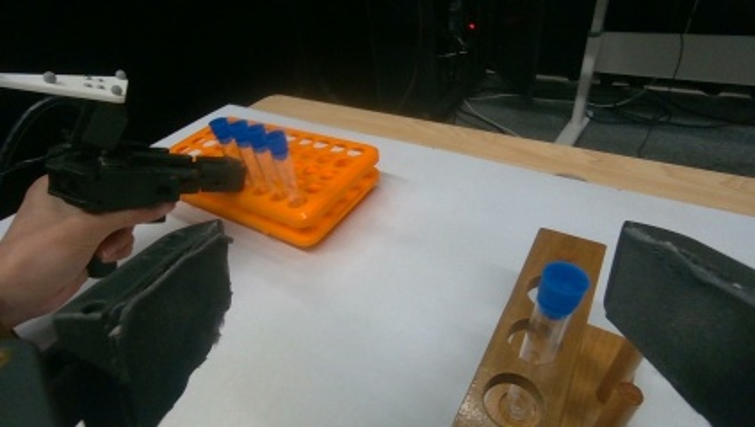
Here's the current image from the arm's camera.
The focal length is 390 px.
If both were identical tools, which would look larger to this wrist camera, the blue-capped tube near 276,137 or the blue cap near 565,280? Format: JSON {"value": "the blue cap"}
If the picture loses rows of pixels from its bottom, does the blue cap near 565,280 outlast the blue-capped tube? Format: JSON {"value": "no"}
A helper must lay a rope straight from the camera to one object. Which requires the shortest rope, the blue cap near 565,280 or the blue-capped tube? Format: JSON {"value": "the blue cap"}
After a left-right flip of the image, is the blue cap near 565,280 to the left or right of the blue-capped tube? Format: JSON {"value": "left"}
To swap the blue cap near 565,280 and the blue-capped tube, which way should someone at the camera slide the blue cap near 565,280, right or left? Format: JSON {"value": "left"}
